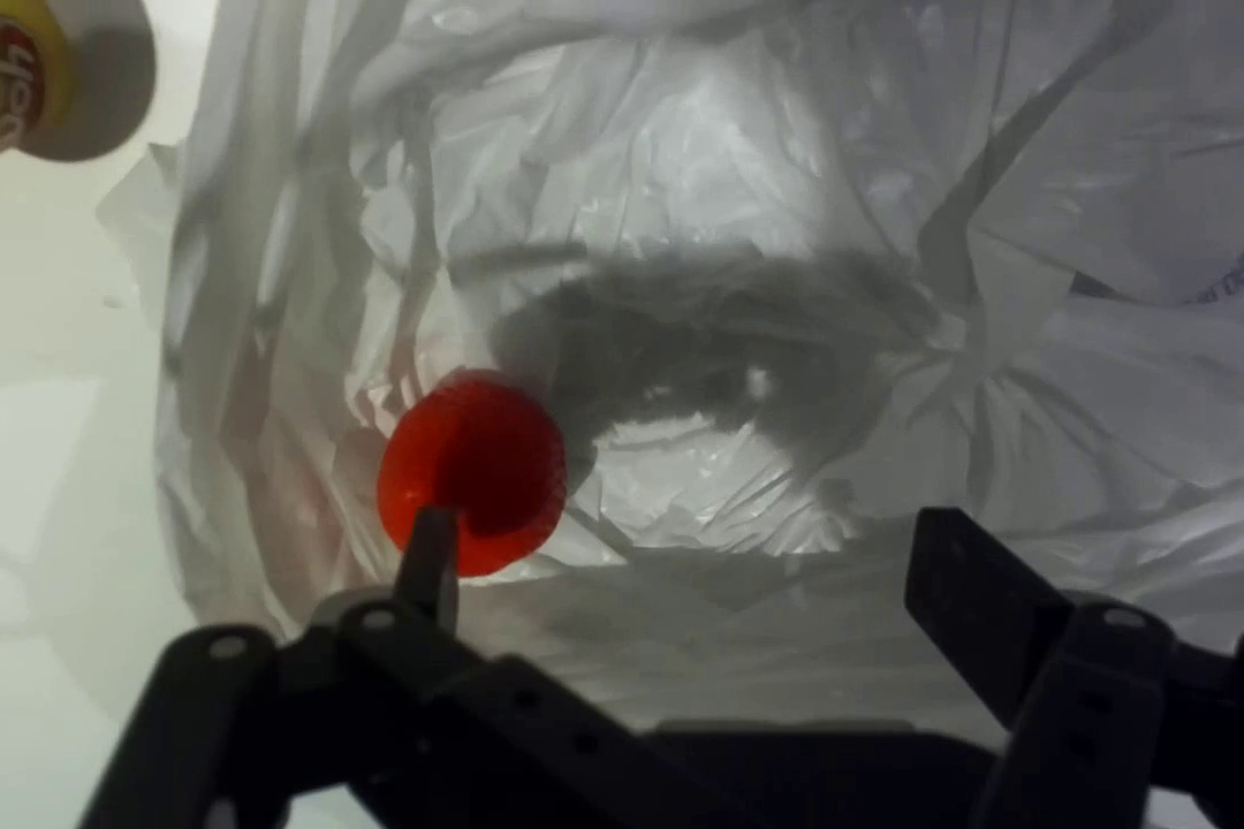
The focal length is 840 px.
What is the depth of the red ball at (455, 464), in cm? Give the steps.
True size ≈ 4.1 cm
Endpoints: (390, 437), (561, 509)
Size in pixels = √((561 - 390)² + (509 - 437)²) = 186 px
Depth = focal length × true size / size in pixels = 840 × 4.1 / 186 = 18.5 cm
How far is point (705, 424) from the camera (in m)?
0.201
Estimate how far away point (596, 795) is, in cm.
7.7
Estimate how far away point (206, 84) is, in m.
0.176
